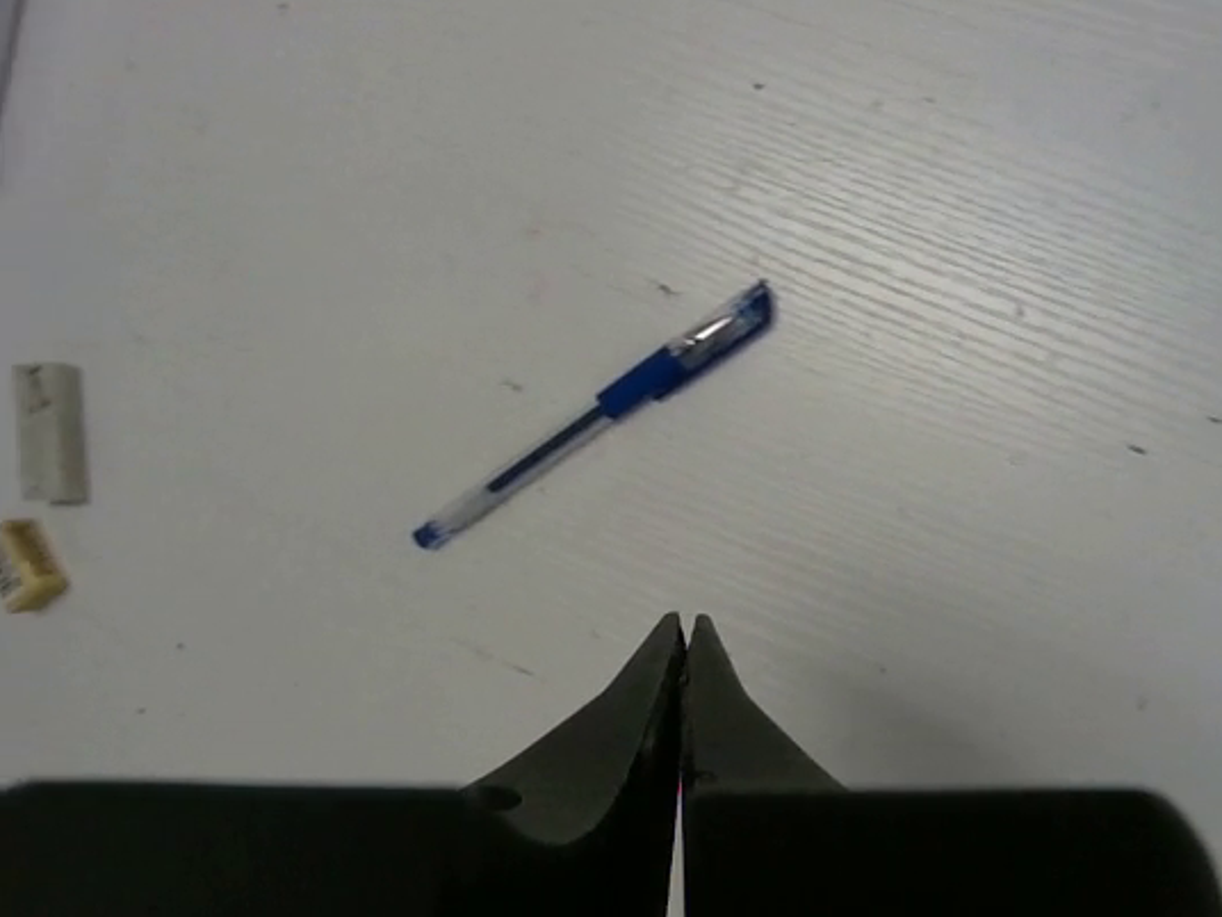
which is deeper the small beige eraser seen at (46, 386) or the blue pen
the small beige eraser
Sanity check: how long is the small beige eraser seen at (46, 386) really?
approximately 5.4 centimeters
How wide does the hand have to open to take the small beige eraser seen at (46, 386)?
approximately 2.4 centimeters
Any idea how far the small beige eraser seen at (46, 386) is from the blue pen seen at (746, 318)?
approximately 27.8 centimeters
